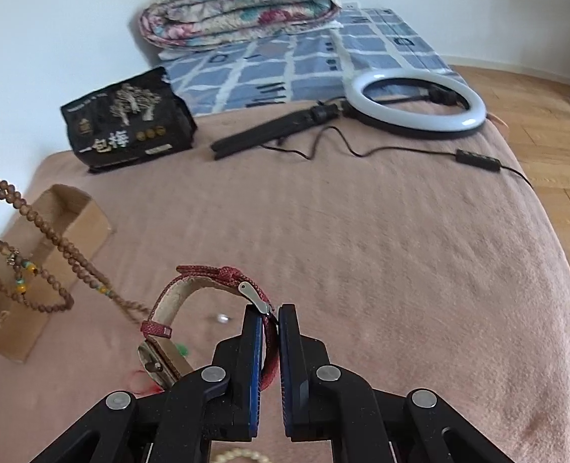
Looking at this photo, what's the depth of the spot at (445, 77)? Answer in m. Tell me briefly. The range from the camera to the spot at (445, 77) is 0.498 m.
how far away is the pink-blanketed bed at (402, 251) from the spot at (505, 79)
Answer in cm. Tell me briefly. The distance separating the spot at (505, 79) and the pink-blanketed bed at (402, 251) is roughly 159.1 cm.
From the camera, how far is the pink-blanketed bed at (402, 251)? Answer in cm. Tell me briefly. The pink-blanketed bed at (402, 251) appears at a camera distance of 29.8 cm.
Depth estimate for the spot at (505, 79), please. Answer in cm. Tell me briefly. Along the camera's viewing axis, the spot at (505, 79) is 117.1 cm out.
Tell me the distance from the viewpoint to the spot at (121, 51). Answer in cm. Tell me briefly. Along the camera's viewing axis, the spot at (121, 51) is 85.7 cm out.
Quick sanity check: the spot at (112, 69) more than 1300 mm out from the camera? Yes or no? no
